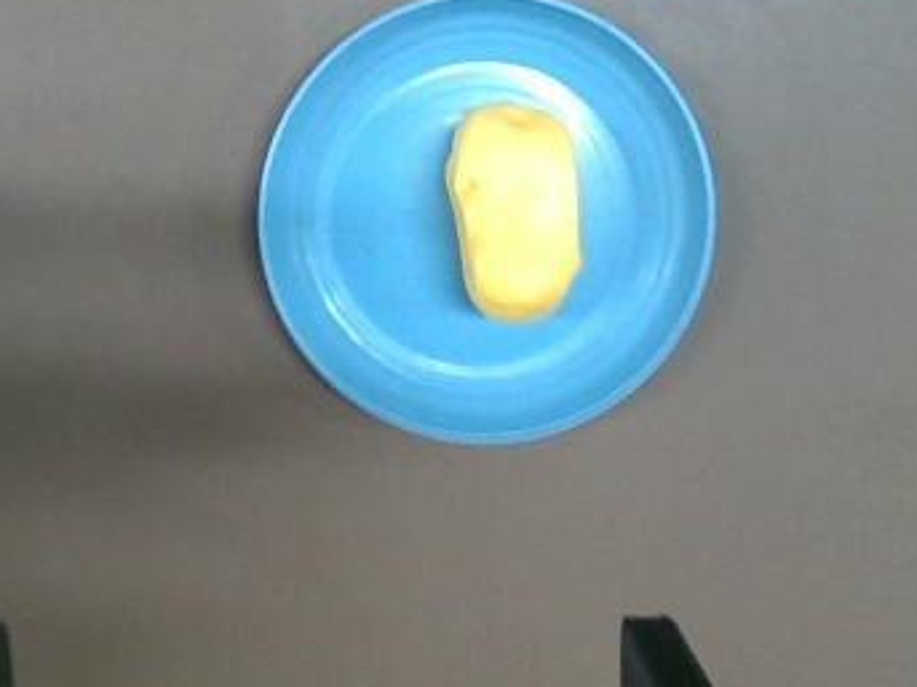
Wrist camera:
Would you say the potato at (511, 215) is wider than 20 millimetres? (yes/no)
Yes.
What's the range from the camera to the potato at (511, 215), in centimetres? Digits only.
41.9
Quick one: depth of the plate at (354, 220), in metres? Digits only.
0.464
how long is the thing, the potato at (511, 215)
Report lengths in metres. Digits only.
0.089
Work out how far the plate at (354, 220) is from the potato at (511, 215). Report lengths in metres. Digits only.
0.079
